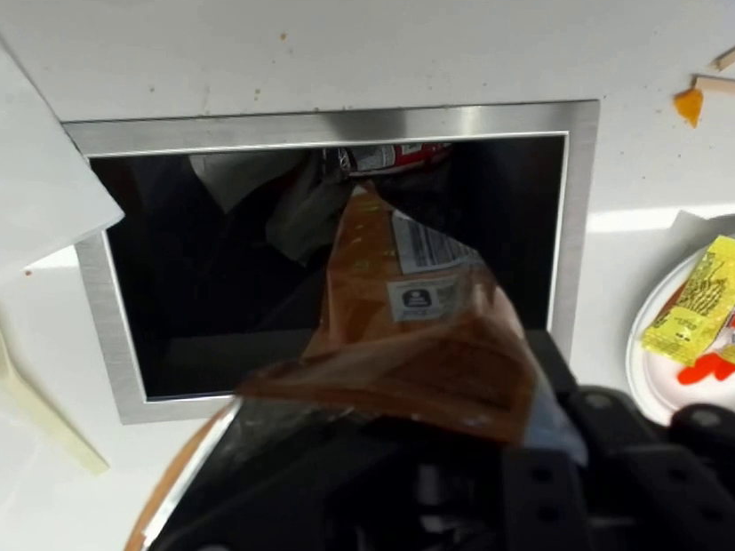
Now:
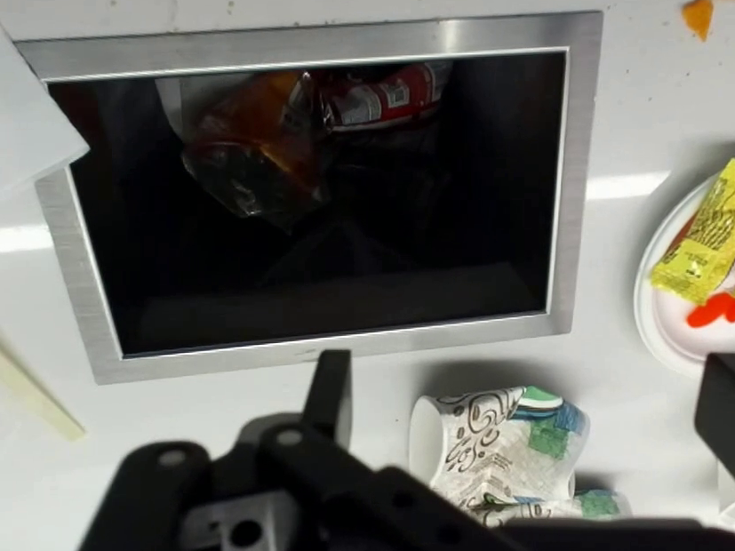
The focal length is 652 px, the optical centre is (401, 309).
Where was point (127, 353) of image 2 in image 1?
[151, 396]
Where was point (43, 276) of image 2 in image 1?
[77, 326]
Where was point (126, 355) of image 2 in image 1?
[150, 397]
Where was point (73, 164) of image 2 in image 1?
[109, 229]
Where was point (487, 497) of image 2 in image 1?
hidden
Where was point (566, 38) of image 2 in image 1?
[566, 123]
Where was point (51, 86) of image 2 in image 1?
[93, 161]
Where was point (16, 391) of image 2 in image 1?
[47, 429]
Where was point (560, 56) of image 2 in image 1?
[560, 139]
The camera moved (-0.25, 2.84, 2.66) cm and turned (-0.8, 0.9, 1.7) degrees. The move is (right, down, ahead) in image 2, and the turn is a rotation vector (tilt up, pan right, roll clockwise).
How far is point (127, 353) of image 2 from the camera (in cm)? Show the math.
Match in image 1: (151, 396)
Lens distortion: small
Corrected for the turn = (151, 396) rotated by (0.8, -0.9, -1.7) degrees = (142, 395)
Shift in y = 395 - 353 = 42 px
Pixels from centre = 395 - 309 = 86 px
Depth = (focal length × move down - pixels from centre × move ahead) / shift = (652 × 2.84 - 86 × 2.66) / 42 = (1851.68 - 228.76) / 42 = 1622.92 / 42 = 38.6 cm
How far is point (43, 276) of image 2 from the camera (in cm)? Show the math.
Match in image 1: (77, 326)
Lens distortion: small
Corrected for the turn = (77, 326) rotated by (0.8, -0.9, -1.7) degrees = (65, 327)
Shift in y = 327 - 276 = 51 px
Pixels from centre = 327 - 309 = 18 px
Depth = (focal length × move down - pixels from centre × move ahead) / shift = (652 × 2.84 - 18 × 2.66) / 51 = (1851.68 - 47.88) / 51 = 1803.8 / 51 = 35.4 cm
